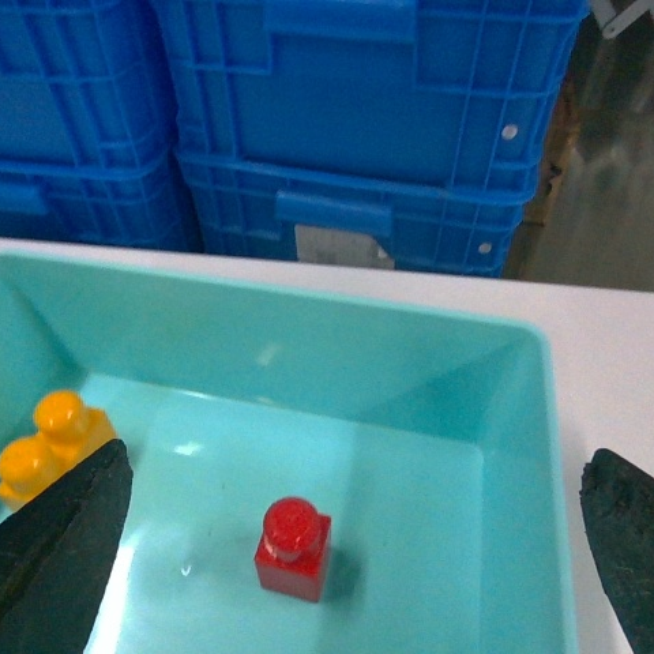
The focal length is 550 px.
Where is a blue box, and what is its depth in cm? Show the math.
Pixel: (414, 91)
Edge pixels: (179, 100), (553, 100)
Apparent size = 553 - 179 = 374 px
Physical size: about 29.4 cm
Distance from the camera = focal length * physical size / apparent size = 550 * 29.4 / 374 = 43.2 cm
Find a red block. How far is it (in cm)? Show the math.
Pixel: (290, 559)
Edge pixels: (260, 539), (328, 555)
Apparent size = sqrt((328 - 260)^2 + (555 - 539)^2) = 70 px
Physical size: about 3.3 cm
Distance from the camera = focal length * physical size / apparent size = 550 * 3.3 / 70 = 25.9 cm
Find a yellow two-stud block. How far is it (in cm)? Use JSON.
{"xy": [72, 428], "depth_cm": 29.4}
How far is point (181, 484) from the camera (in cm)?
32.6
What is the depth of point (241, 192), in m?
0.50
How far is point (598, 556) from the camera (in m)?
0.09
